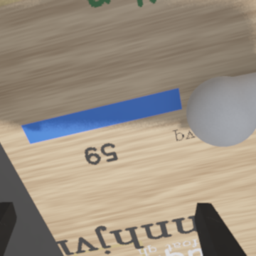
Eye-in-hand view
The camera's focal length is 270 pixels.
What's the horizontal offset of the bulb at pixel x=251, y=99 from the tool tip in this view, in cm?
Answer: right 7.8
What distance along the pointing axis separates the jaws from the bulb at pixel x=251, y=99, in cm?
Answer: 3.6
